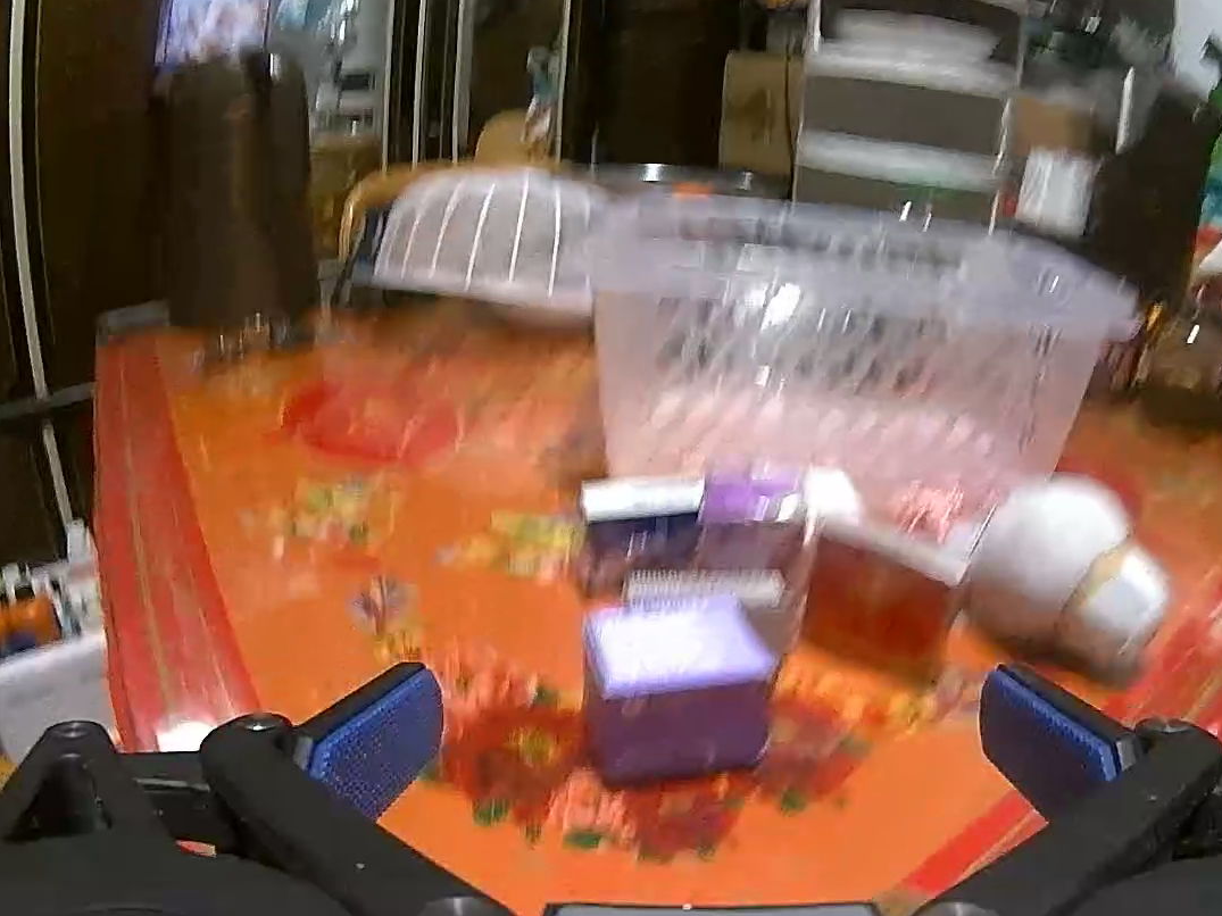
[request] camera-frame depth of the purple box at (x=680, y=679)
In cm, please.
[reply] 24.3 cm
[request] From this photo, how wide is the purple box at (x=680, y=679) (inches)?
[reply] 2.2 in
